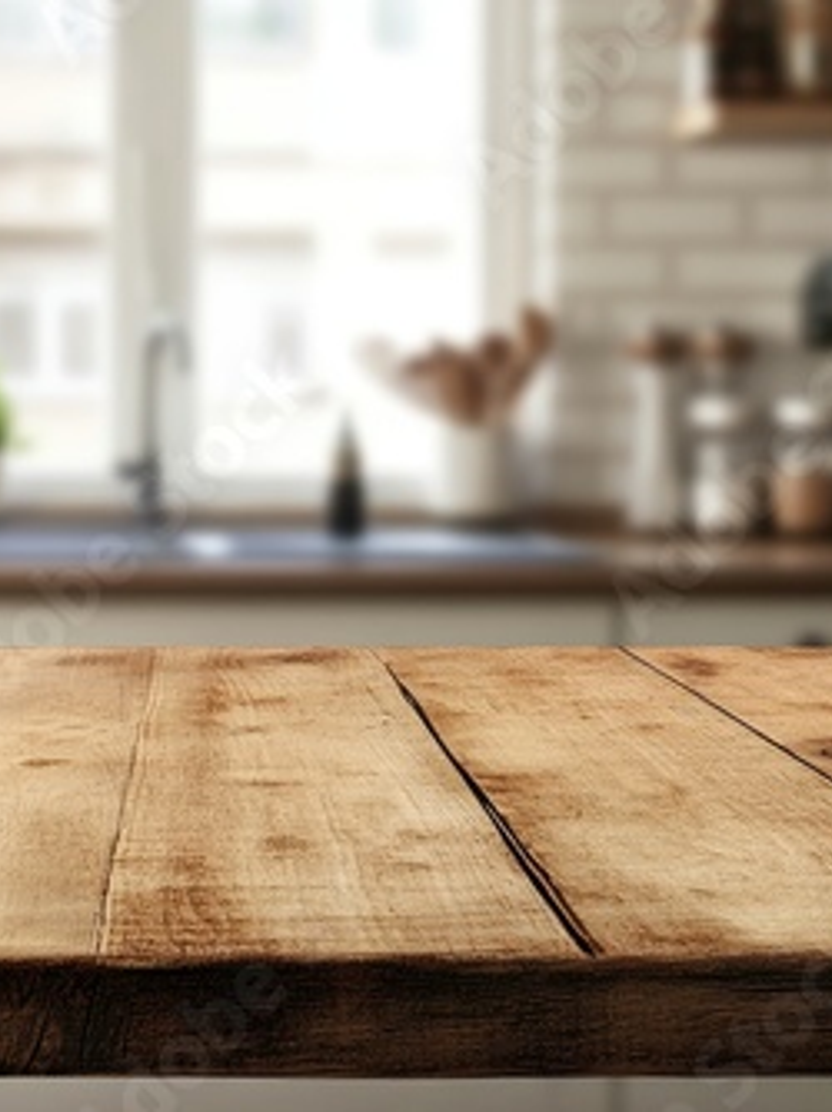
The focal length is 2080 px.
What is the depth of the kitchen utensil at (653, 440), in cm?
337.5
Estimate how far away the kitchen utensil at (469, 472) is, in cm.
340.8
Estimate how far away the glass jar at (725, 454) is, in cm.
332.2
